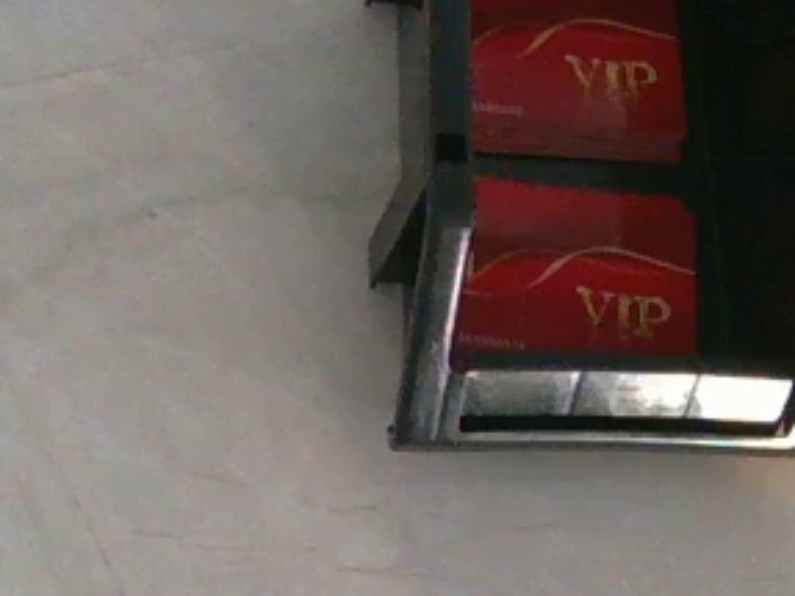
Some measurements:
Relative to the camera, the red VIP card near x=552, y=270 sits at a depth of 31.6 cm.
